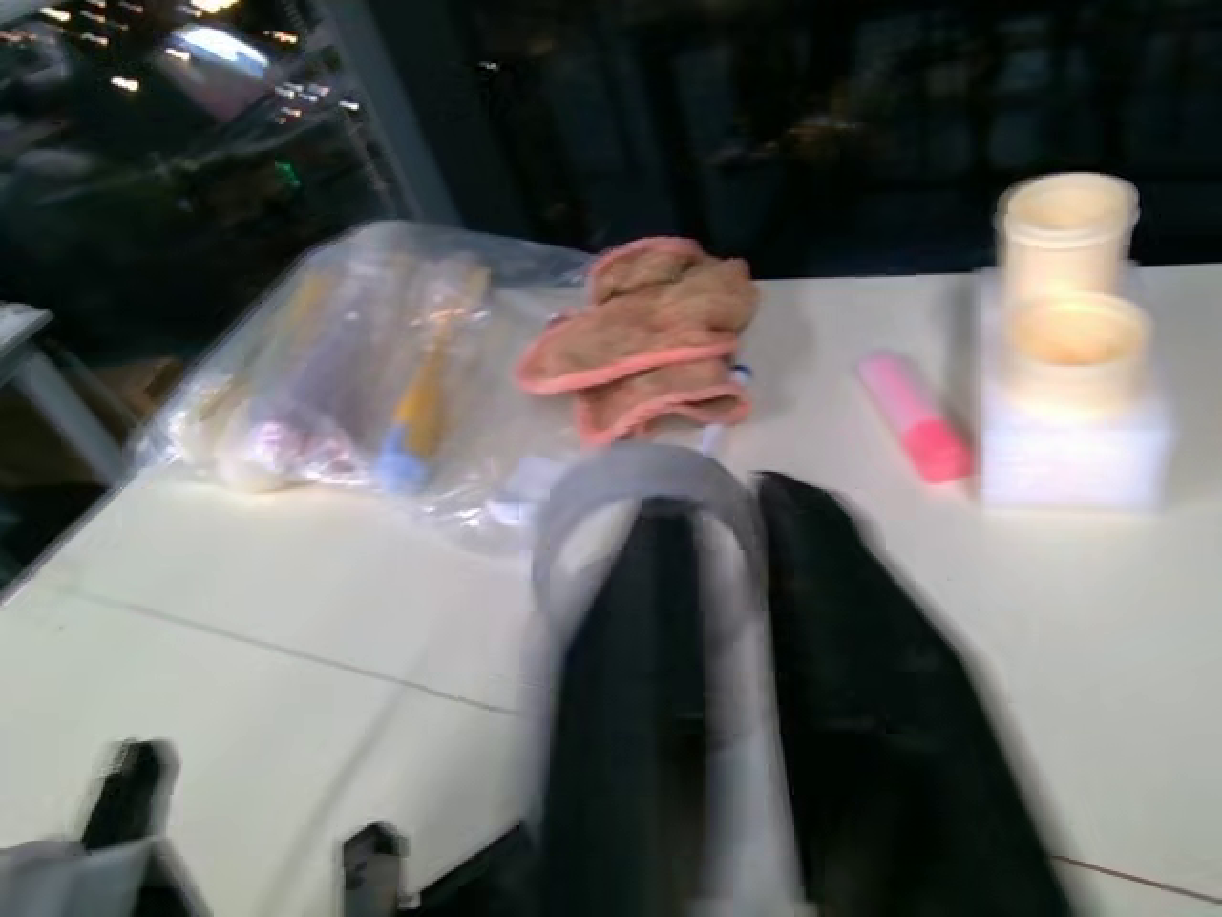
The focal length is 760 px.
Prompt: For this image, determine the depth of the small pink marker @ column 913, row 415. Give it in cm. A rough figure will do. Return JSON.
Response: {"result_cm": 42}

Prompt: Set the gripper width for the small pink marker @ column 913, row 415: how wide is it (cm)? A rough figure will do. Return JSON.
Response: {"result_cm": 3}

